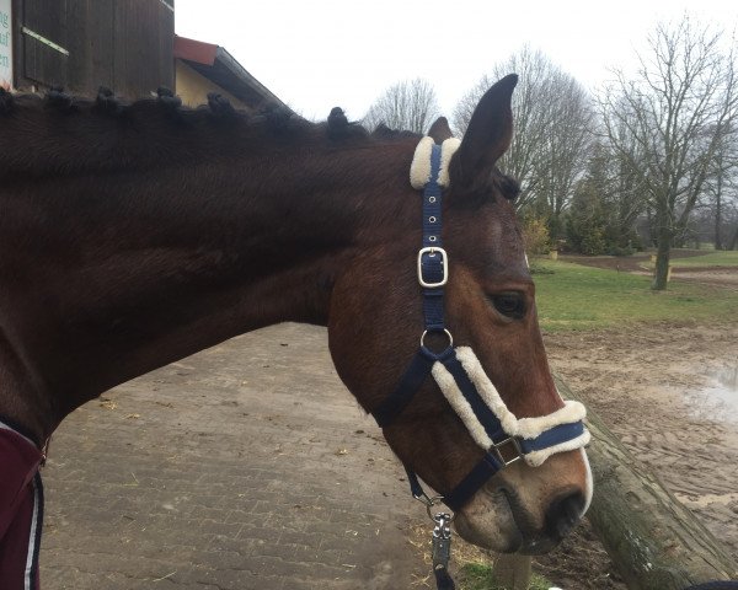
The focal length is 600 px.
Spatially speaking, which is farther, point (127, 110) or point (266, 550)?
point (266, 550)

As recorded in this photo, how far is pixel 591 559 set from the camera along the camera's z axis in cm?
406

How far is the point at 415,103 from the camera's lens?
1982 inches

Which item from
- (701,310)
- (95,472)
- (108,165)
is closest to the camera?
(108,165)

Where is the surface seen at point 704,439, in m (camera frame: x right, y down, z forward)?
(3.81, 1.64, 6.81)

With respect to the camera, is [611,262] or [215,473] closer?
[215,473]

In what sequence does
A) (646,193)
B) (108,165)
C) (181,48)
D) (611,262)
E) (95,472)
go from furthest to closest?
(611,262)
(646,193)
(181,48)
(95,472)
(108,165)

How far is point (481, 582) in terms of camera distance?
11.9 ft

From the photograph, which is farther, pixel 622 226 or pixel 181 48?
pixel 622 226

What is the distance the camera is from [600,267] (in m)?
35.0

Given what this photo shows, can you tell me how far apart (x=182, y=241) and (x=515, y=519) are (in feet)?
3.94

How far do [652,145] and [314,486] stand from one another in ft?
81.4

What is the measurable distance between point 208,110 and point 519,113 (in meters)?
37.1

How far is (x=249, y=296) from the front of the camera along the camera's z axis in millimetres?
1763

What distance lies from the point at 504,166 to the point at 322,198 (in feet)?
105

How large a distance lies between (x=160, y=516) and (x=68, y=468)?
1.14 meters

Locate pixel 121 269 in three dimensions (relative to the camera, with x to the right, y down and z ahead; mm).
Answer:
(-667, -68, 1613)

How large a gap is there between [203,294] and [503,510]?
1040mm

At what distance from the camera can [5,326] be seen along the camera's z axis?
1.50 m

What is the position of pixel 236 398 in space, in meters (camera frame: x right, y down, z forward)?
(-1.58, 1.24, 7.15)

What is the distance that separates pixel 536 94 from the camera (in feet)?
123

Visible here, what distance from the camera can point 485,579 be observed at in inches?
143

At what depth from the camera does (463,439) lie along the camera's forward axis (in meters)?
1.67
